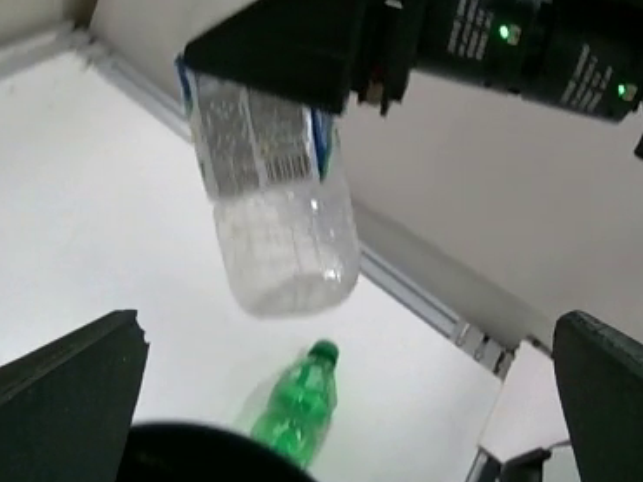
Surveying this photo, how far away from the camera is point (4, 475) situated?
97 millimetres

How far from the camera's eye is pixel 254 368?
703 millimetres

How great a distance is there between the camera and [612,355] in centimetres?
10.9

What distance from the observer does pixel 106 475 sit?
132 millimetres

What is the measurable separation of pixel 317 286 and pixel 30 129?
0.57 m

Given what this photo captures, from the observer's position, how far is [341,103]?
0.29m

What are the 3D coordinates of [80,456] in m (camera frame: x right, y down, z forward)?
(-0.042, 0.038, 0.121)

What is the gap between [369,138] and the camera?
870mm

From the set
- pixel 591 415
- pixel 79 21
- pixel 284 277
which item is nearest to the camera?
pixel 591 415

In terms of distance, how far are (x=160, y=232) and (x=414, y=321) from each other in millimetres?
320

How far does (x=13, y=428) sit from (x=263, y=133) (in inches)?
9.21

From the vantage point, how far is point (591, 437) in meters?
0.12

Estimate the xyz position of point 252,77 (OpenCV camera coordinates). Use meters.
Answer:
(-0.030, -0.072, 0.305)

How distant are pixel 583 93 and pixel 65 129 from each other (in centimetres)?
65.7

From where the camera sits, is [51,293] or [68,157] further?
[68,157]

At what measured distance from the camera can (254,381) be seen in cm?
69.3

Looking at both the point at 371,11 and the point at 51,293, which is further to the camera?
the point at 51,293

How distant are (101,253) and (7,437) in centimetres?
64.8

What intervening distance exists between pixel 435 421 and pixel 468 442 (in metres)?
0.04

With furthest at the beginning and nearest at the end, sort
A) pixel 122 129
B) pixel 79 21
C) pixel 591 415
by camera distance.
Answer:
1. pixel 79 21
2. pixel 122 129
3. pixel 591 415

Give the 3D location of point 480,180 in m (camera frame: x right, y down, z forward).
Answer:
(0.196, -0.075, 0.825)

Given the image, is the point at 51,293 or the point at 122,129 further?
the point at 122,129

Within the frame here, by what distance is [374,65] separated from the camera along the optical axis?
1.013ft
